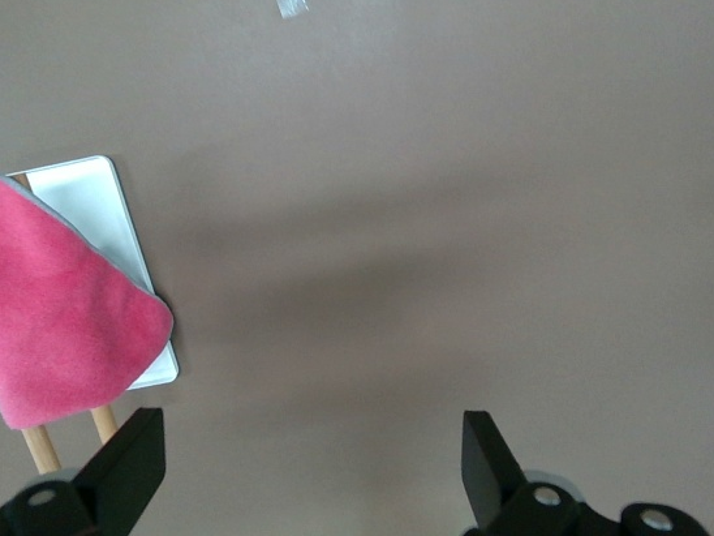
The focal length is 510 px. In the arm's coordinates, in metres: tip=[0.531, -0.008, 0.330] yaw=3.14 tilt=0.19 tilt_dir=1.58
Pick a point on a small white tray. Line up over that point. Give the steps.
Small white tray: pixel (90, 204)
Going straight down, the gripper lands at: (335, 198)
Error right in the picture ≈ -0.234 m
Error up in the picture ≈ 0.002 m
Picture right, in the arm's axes = (cos(yaw), sin(yaw)) = (cos(3.14), sin(3.14)) = (-1.000, 0.002)
Picture up, in the arm's axes = (-sin(yaw), cos(yaw)) = (-0.002, -1.000)
Move = error right × picture right + error up × picture up = -0.234 × (-1.000, 0.002) + 0.002 × (-0.002, -1.000) = (0.234, -0.002) m
Goal = tip + move = (0.531, -0.008) + (0.234, -0.002) = (0.765, -0.010) m
Length of the move = √(0.234² + (-0.002)²) = 0.234 m
Already lined up (within 0.02 m)? 0.234 ≥ 0.02, so no
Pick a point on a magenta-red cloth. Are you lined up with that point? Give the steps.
Magenta-red cloth: pixel (38, 316)
Going straight down, the gripper lands at: (335, 198)
Error right in the picture ≈ -0.226 m
Error up in the picture ≈ -0.059 m
Picture right, in the arm's axes = (cos(yaw), sin(yaw)) = (cos(3.14), sin(3.14)) = (-1.000, 0.002)
Picture up, in the arm's axes = (-sin(yaw), cos(yaw)) = (-0.002, -1.000)
Move = error right × picture right + error up × picture up = -0.226 × (-1.000, 0.002) + (-0.059) × (-0.002, -1.000) = (0.226, 0.059) m
Goal = tip + move = (0.531, -0.008) + (0.226, 0.059) = (0.757, 0.051) m
Length of the move = √(0.226² + 0.059²) = 0.234 m
Lined up (within 0.02 m)? 0.234 ≥ 0.02, so no
